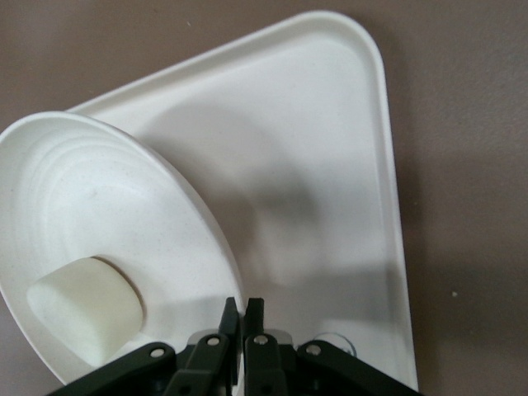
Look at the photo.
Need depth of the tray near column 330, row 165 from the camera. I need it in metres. Around 0.153 m
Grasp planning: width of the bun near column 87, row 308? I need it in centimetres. Around 6.2 cm
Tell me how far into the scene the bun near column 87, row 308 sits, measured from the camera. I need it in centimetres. Around 18.3 cm
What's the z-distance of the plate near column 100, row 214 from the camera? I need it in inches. Around 7.7 in
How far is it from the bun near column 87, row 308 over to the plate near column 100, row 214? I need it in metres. Around 0.055 m
